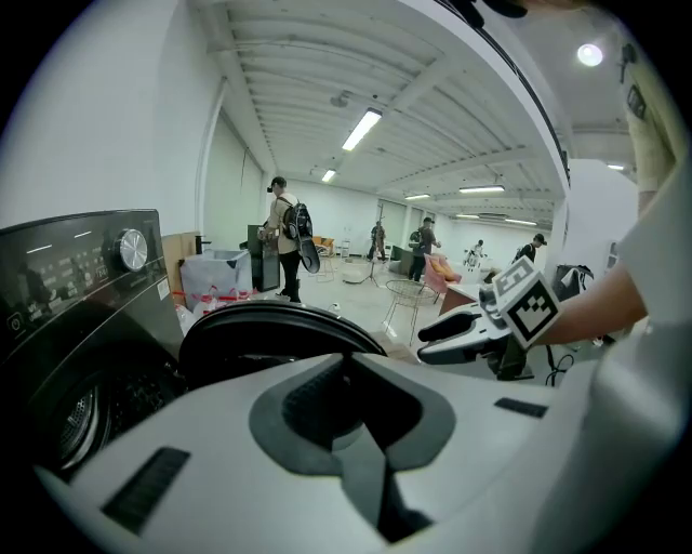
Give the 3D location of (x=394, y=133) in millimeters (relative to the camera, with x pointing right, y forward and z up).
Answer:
(816, 2213, 2435)

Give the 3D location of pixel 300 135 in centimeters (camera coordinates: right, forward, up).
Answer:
(-91.3, 255.5, 274.5)

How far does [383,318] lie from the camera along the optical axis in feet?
7.030

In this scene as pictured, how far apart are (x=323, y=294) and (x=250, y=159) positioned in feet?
10.812

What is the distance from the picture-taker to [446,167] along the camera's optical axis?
2.848m

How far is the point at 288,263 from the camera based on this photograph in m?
2.002

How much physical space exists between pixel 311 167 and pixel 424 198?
12.049 feet

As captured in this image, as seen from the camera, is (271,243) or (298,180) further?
(298,180)

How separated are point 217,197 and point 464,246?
6.697 m

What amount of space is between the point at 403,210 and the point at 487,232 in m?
3.067

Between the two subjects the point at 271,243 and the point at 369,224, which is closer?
the point at 271,243

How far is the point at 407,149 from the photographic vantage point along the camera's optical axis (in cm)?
268.0

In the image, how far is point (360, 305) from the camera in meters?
2.446

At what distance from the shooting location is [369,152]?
9.996ft

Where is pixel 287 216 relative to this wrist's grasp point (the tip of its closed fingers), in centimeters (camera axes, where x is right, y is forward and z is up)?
(-70.5, 167.6, 73.8)

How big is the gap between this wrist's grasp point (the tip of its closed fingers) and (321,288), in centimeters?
284.3

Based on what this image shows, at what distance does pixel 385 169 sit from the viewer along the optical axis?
3864 millimetres

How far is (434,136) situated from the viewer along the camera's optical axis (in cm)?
201.9

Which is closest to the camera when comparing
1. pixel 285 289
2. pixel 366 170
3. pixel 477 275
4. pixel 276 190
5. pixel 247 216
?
pixel 276 190

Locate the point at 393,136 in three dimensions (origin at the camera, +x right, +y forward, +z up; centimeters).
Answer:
(82.6, 232.0, 246.3)

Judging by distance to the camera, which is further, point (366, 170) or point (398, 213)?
point (398, 213)

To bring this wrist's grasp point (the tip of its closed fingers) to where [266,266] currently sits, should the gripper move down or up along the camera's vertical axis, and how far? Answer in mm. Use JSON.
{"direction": "up", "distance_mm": 191}

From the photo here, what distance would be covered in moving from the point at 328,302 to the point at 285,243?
106.3 centimetres

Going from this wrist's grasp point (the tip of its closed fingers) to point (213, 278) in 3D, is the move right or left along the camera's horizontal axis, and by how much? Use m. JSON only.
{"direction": "left", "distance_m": 1.045}

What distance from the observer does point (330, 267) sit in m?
4.270

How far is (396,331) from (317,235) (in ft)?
14.323

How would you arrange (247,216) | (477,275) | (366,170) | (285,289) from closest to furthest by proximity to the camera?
(285,289) < (247,216) < (366,170) < (477,275)
